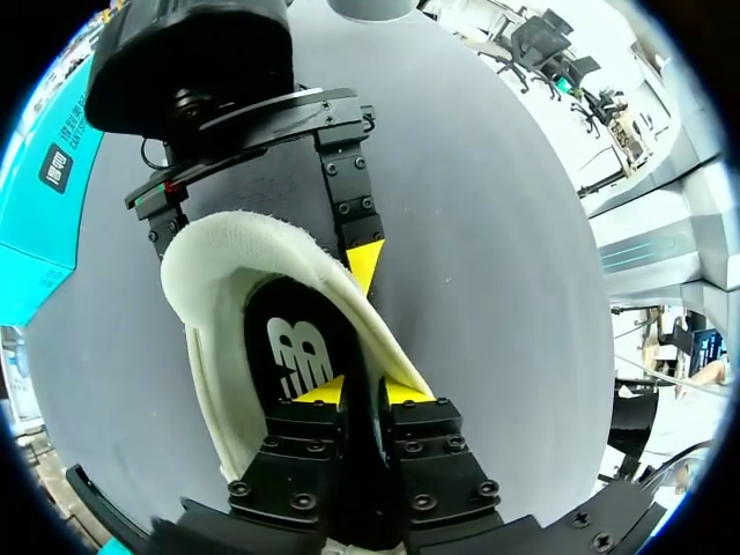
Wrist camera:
### Which is farther out, point (530,283) or point (333,183)? Answer in JSON.
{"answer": "point (530,283)"}

### What distance is the bendable insole seen at (288,337) from the camera at (cm)? Roughly is fine. Answer in JSON.
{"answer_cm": 11}

### Is the distance from the camera to point (493,123) greater than the distance to point (509,258)? Answer in JSON.
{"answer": true}

